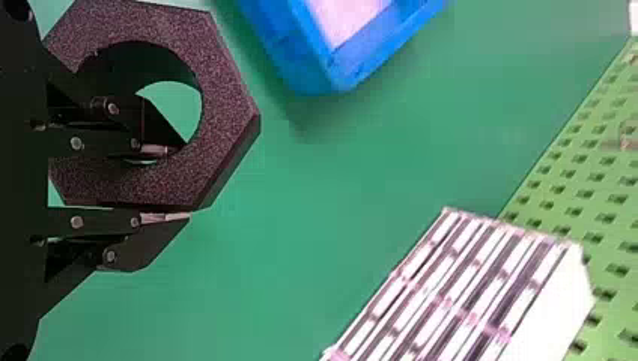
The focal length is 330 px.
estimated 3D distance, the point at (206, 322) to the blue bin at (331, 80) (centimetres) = 34.2
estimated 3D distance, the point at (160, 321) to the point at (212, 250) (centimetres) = 10.3
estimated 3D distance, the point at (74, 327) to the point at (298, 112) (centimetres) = 35.6
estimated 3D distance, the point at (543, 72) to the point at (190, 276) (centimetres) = 81.0
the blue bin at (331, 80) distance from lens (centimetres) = 33.3
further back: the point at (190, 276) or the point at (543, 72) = point at (543, 72)
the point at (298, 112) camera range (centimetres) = 43.5
